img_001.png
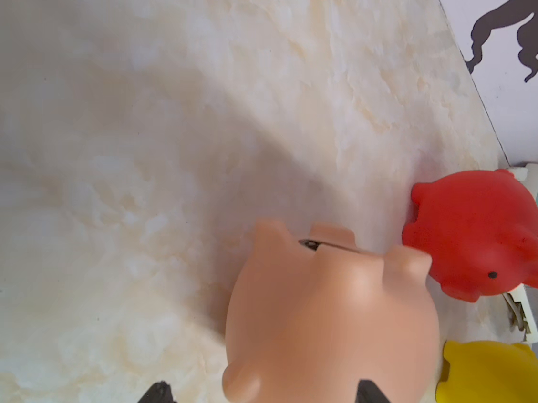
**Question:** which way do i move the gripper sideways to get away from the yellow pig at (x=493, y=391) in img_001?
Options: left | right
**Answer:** left

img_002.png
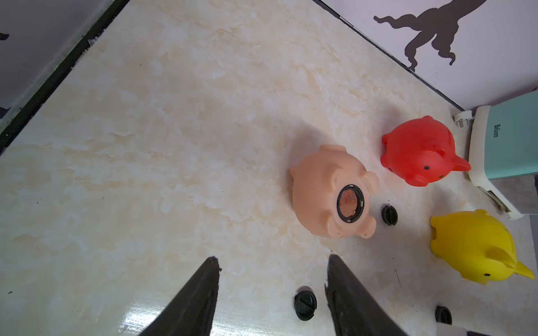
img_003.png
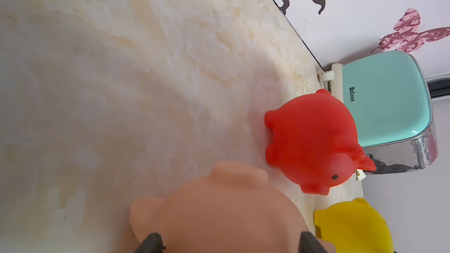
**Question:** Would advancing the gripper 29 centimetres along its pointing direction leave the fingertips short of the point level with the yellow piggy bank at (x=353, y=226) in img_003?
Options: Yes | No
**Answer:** No

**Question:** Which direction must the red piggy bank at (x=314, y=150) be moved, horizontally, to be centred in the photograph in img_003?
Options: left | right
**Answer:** left

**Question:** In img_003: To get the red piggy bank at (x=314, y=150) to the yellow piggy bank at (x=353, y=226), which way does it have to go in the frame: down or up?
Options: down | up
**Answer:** down

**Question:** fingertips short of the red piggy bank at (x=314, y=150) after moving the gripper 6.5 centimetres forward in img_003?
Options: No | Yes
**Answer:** Yes

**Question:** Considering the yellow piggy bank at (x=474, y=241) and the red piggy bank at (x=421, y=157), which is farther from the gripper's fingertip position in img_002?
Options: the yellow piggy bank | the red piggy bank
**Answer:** the yellow piggy bank

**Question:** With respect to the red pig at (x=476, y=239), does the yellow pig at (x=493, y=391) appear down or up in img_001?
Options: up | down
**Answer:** down

